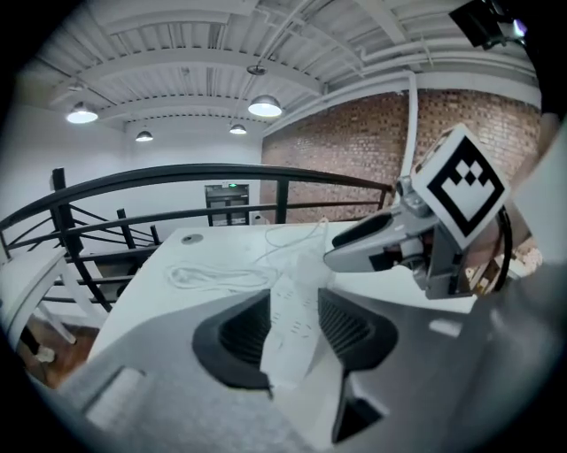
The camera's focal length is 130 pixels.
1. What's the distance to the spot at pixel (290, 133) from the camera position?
3226 millimetres.
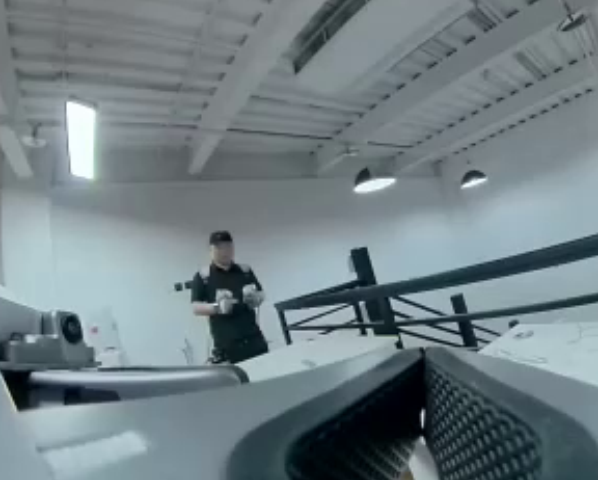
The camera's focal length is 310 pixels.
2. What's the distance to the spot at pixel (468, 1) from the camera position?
1508 millimetres.
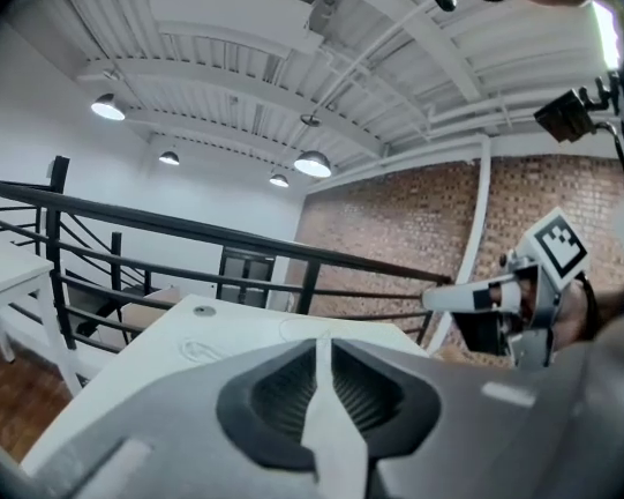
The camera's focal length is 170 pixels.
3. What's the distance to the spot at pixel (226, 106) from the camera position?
2495 millimetres.
